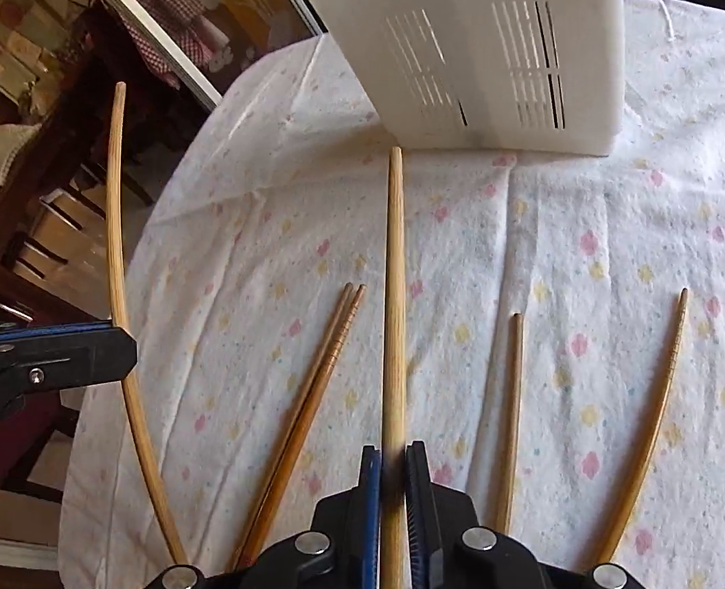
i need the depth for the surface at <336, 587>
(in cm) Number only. 6.5
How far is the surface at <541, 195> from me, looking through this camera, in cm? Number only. 19.6
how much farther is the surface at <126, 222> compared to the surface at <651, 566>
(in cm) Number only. 196.9
